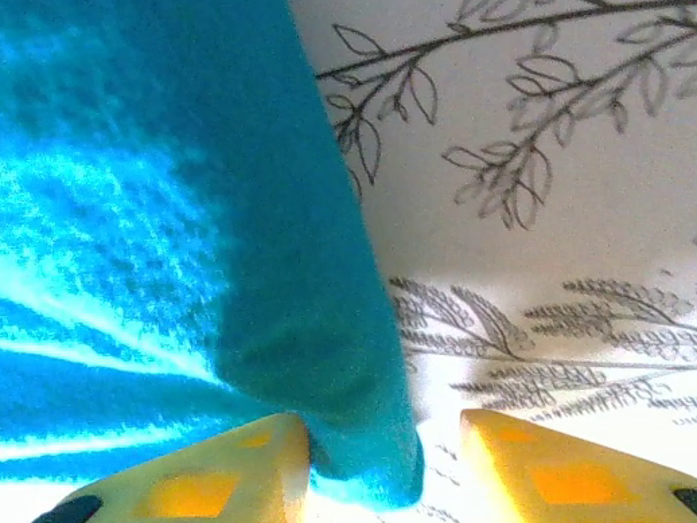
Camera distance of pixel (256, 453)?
77 millimetres
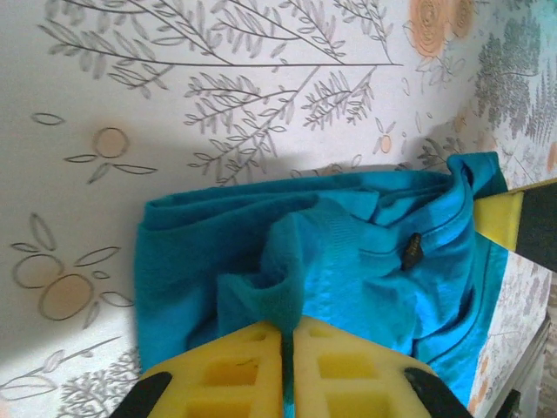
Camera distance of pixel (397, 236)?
167 millimetres
